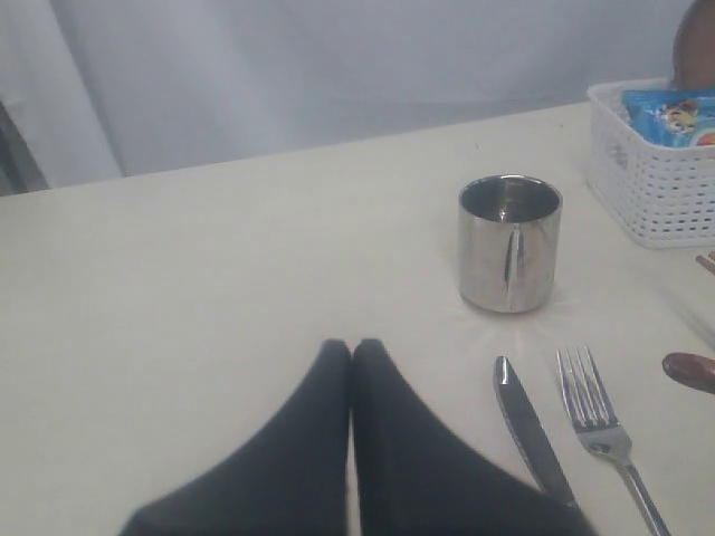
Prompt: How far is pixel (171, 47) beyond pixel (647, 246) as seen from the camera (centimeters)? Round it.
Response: That's about 25 centimetres.

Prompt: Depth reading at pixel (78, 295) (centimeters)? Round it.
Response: That's 49 centimetres.

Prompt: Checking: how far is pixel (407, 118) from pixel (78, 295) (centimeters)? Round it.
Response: That's roughly 48 centimetres.

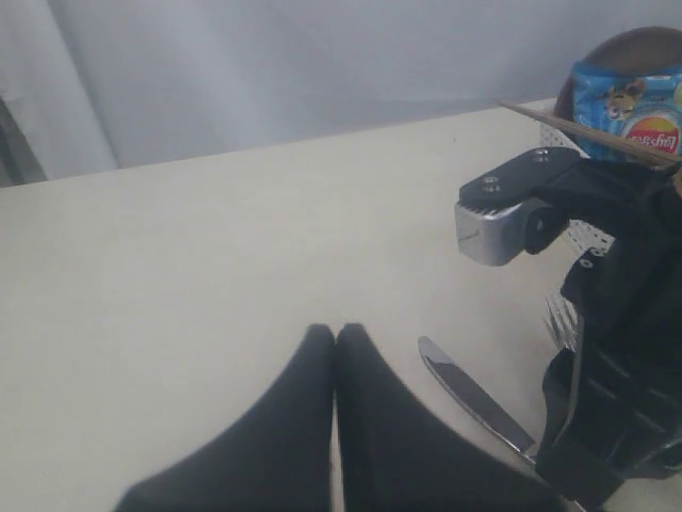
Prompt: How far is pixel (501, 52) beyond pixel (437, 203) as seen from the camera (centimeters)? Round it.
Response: That's about 24 centimetres.

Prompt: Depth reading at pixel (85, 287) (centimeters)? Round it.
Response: That's 47 centimetres.

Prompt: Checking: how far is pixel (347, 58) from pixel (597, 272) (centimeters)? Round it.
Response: That's roughly 60 centimetres.

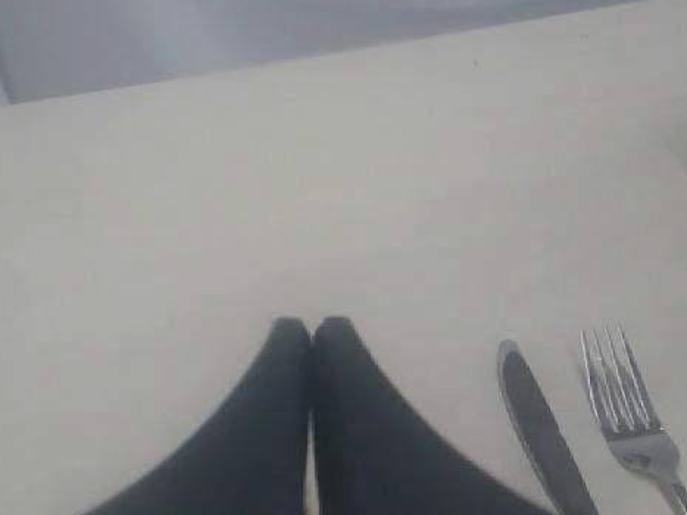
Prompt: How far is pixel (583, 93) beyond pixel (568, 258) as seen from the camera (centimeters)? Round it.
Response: That's about 15 centimetres.

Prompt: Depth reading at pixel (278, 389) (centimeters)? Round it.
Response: That's 9 centimetres.

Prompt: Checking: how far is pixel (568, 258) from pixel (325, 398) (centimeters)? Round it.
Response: That's roughly 34 centimetres.

